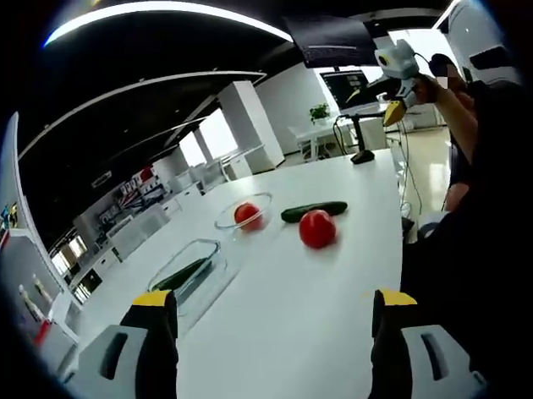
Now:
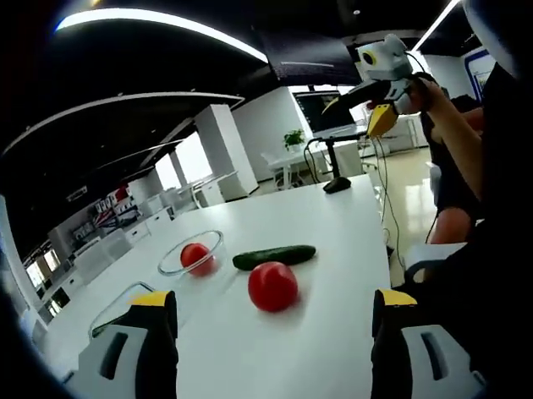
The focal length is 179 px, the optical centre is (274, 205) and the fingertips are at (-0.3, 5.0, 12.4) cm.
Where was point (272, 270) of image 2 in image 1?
[318, 215]
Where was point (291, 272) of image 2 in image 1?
[331, 219]
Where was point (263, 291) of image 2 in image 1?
[312, 231]
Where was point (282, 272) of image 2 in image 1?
[326, 217]
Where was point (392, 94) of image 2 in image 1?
[402, 91]
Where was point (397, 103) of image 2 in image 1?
[405, 99]
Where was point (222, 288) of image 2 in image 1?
[272, 237]
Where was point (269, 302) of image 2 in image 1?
[316, 239]
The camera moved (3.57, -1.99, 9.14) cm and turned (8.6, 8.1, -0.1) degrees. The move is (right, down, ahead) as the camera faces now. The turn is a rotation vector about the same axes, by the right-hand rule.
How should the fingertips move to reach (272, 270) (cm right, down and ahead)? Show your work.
Match in image 1: (318, 215)
Lens distortion: too large to triangulate
Depth by eye: about 21.5 cm
Right of the camera: about -0.2 cm
Down from the camera: about 8.1 cm
Offset = (right, down, depth) - fingertips = (-0.2, 8.1, 21.5) - (-0.3, 5.0, 12.4) = (0.1, 3.1, 9.1) cm
Would the fingertips close on that exact spot? no
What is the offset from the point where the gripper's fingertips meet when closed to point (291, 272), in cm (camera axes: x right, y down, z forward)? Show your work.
Match in image 1: (331, 219)
Lens distortion: too large to triangulate
Depth by eye: about 22.7 cm
Right of the camera: about 2.3 cm
Down from the camera: about 8.9 cm
Offset = (right, down, depth) - fingertips = (2.3, 8.9, 22.7) - (-0.3, 5.0, 12.4) = (2.6, 3.9, 10.3) cm
Would the fingertips close on that exact spot? no
